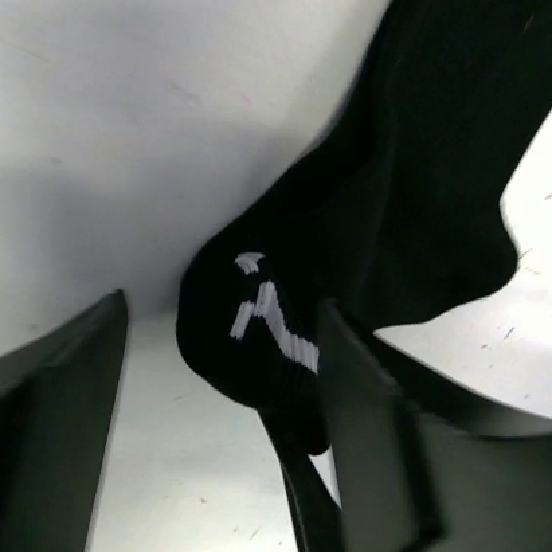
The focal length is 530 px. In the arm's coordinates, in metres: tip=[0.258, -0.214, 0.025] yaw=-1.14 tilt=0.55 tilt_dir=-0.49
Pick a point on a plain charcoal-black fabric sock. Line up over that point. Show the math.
Plain charcoal-black fabric sock: pixel (383, 223)
Going straight down, the gripper lands at: (206, 287)
Gap right in the image ~ 0.065 m
Gap up in the image ~ 0.005 m
Image right, in the arm's axes = (cos(yaw), sin(yaw)) = (cos(-1.14), sin(-1.14)) = (0.418, -0.909)
Image up, in the arm's axes = (-sin(yaw), cos(yaw)) = (0.909, 0.418)
Move = gap right * image right + gap up * image up = 0.065 * (0.418, -0.909) + 0.005 * (0.909, 0.418) = (0.032, -0.057) m
Target = tip + move = (0.258, -0.214) + (0.032, -0.057) = (0.290, -0.271) m
Length of the move = sqrt(0.032**2 + (-0.057)**2) = 0.065 m
Already lined up (within 0.02 m)? 0.065 >= 0.02, so no
